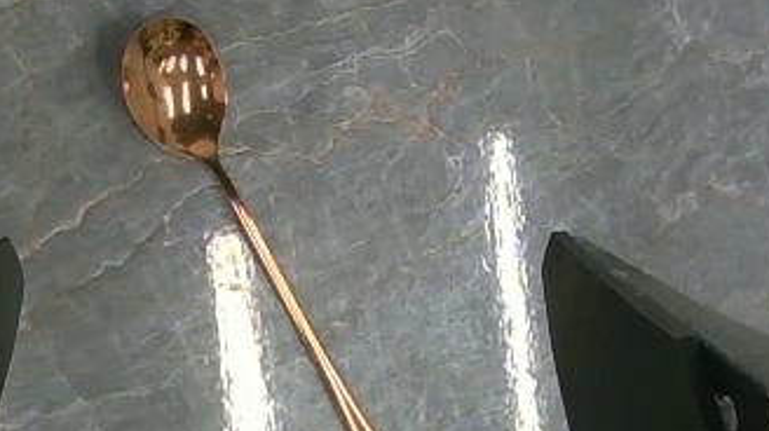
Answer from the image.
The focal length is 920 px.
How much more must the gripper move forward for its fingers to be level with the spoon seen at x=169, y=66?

About 0.147 metres along the axis.

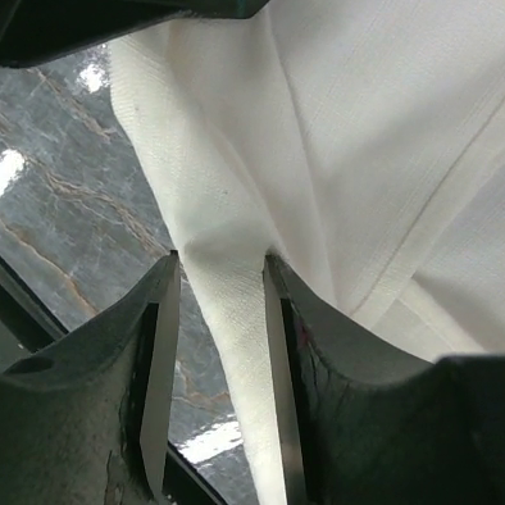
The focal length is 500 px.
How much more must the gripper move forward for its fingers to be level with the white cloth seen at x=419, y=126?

About 0.034 metres along the axis.

